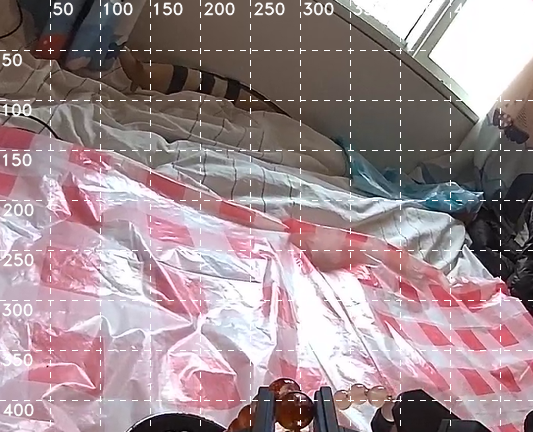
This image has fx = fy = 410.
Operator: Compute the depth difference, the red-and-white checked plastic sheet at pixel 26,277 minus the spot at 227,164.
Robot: -41.1 centimetres
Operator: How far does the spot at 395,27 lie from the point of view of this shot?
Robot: 128.3 centimetres
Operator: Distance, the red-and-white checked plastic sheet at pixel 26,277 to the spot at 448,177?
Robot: 129.7 centimetres
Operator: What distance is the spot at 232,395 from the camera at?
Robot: 30.1 centimetres
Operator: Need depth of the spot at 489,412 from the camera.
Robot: 44.5 centimetres
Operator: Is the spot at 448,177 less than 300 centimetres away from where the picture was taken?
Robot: Yes
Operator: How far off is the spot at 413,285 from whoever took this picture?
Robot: 70.9 centimetres
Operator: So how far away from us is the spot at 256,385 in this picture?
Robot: 31.6 centimetres
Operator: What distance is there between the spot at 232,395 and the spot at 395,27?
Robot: 136.6 centimetres
